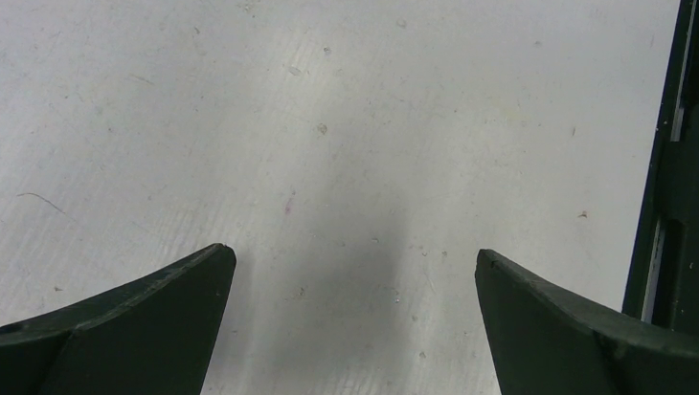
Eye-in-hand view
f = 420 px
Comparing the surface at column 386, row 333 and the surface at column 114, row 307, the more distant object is the surface at column 386, row 333.
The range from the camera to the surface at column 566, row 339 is 7.9 centimeters.
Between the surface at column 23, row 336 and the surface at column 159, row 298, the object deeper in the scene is the surface at column 159, row 298.
